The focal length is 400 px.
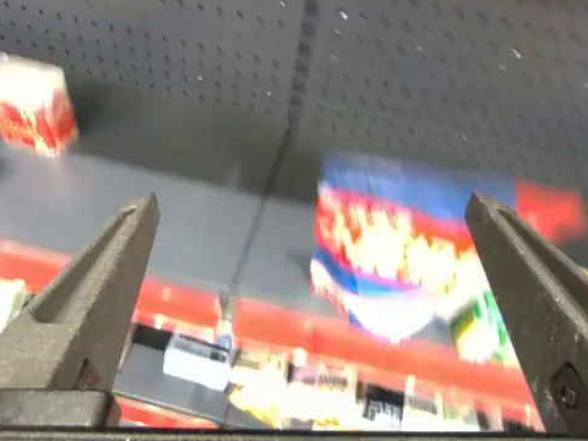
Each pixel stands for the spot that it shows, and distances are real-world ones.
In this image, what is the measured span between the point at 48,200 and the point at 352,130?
0.391 meters

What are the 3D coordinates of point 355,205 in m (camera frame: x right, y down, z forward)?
(0.041, -0.010, 0.270)

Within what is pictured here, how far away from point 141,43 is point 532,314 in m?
0.575

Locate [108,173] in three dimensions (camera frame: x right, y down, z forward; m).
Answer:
(-0.217, -0.055, 0.460)

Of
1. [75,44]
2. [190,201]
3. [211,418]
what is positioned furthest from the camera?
[211,418]

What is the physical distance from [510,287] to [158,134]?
496 millimetres

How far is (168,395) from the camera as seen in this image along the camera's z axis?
697 millimetres

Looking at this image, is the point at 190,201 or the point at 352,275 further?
the point at 190,201

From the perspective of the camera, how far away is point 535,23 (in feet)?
1.455

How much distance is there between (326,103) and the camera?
21.69 inches

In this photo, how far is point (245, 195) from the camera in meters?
0.468

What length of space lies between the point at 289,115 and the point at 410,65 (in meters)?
0.172

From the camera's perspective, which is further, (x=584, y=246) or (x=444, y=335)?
(x=584, y=246)

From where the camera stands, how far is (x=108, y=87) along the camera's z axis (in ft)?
1.923

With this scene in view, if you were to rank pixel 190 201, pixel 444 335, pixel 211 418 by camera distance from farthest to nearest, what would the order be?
pixel 211 418 > pixel 190 201 > pixel 444 335

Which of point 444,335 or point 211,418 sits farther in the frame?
point 211,418

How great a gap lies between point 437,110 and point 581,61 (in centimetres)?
15.7

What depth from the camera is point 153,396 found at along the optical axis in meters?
0.691

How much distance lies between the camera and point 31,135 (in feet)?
1.464

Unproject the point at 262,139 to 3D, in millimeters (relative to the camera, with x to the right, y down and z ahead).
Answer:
(-44, -111, 551)

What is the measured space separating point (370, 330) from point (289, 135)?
316 mm

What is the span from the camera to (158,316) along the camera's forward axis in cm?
36.2

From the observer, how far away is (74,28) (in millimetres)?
540
